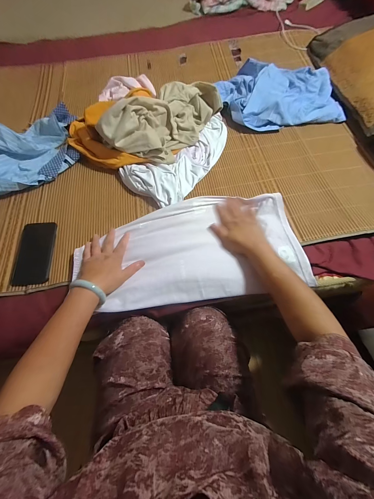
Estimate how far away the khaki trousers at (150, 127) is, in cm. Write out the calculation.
Opposite edges: (102, 142), (222, 103)
True size ≈ 37.6 cm
Apparent size = √((222 - 102)² + (142 - 103)²) = 126 px
Focal length ≈ 220 px
Distance from the camera = focal length · true size / apparent size = 220 · 37.6 / 126 = 65.7 cm
